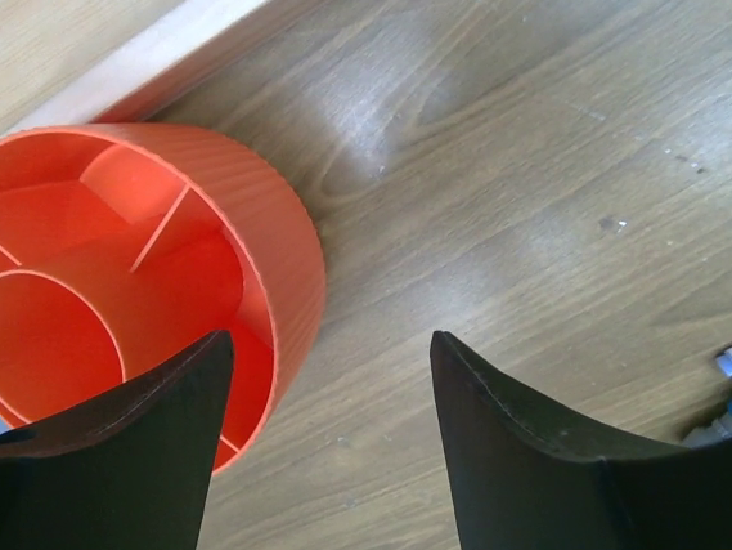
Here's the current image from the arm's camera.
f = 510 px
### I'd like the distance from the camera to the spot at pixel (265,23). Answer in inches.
8 inches

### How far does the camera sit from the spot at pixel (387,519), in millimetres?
327 millimetres

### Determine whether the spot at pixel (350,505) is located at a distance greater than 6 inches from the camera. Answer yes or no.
yes

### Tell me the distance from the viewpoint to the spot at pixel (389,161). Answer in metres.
0.24 metres

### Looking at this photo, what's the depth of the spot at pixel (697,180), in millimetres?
221 millimetres

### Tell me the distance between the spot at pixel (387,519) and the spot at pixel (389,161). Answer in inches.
9 inches

